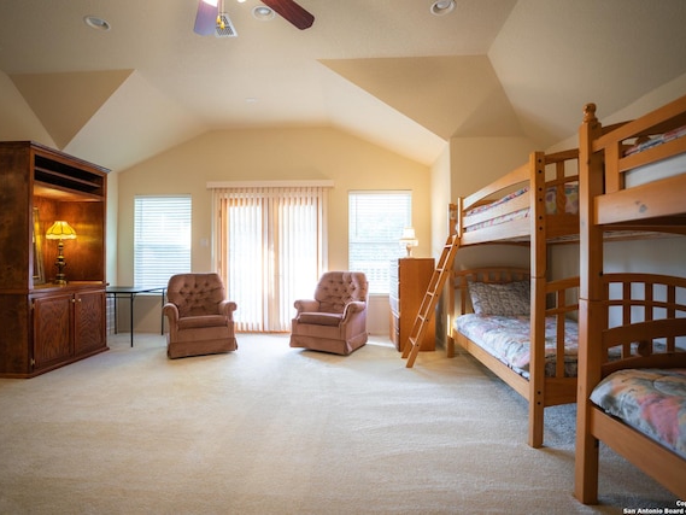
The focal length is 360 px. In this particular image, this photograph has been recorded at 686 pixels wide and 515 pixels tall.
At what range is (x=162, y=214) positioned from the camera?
226 inches

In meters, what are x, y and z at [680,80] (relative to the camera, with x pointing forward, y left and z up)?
(2.58, -2.44, 1.28)

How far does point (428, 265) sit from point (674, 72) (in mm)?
2729

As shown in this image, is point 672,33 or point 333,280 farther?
point 333,280

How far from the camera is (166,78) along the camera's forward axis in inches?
161

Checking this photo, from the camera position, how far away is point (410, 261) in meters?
4.51

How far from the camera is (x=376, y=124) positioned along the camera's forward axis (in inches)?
189

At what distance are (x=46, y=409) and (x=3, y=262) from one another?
5.58 feet

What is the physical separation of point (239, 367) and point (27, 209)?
2631 millimetres

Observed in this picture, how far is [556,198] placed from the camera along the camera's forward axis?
8.24 feet

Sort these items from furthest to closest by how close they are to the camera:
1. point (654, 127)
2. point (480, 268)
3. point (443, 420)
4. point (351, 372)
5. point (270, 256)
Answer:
point (270, 256), point (480, 268), point (351, 372), point (443, 420), point (654, 127)

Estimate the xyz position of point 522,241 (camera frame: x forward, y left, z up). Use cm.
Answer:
(440, -221, 19)

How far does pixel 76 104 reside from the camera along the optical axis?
411 cm

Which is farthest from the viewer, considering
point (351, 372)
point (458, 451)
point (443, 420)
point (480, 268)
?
point (480, 268)

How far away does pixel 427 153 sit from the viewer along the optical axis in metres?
5.08

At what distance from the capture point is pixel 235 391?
316 centimetres

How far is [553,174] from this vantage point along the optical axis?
4.24 metres

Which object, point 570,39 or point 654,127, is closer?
point 654,127

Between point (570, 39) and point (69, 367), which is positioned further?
point (69, 367)

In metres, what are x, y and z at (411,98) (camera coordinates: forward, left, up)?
(4.01, -0.77, 1.79)

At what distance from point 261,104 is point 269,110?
0.21m

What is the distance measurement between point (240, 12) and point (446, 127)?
2.52 m

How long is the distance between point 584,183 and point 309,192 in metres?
4.27
